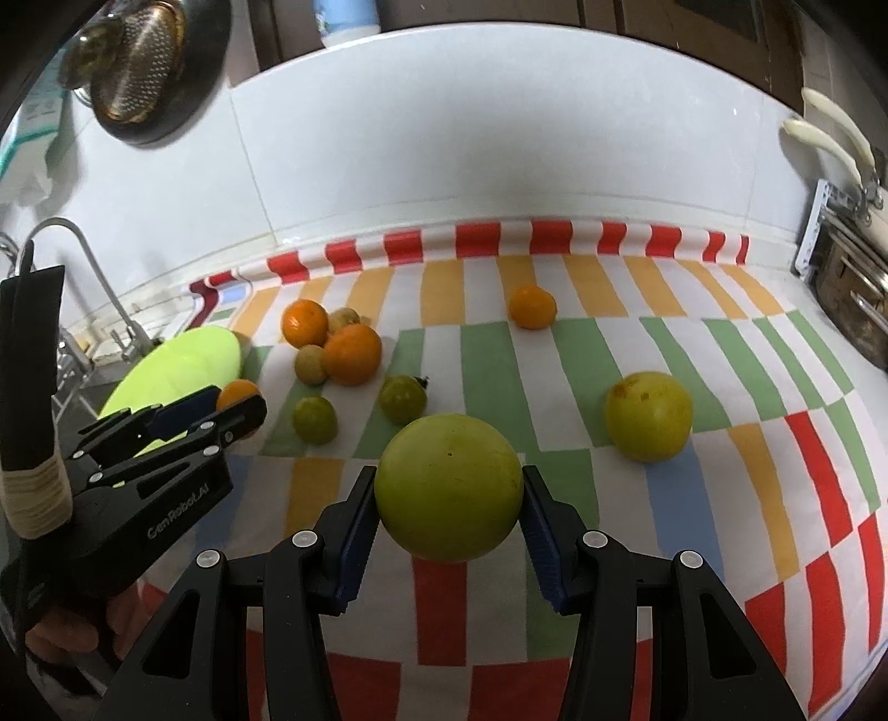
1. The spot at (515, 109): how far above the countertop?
About 15.4 centimeters
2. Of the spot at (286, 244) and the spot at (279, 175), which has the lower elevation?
The spot at (286, 244)
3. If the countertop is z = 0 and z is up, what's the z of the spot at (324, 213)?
About 6.8 centimeters
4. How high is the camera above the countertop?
About 16.6 centimeters
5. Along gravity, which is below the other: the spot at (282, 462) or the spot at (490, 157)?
The spot at (282, 462)
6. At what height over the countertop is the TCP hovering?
About 4.6 centimeters
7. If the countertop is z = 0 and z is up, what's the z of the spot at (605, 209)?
About 4.7 centimeters
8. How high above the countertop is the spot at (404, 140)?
About 13.0 centimeters
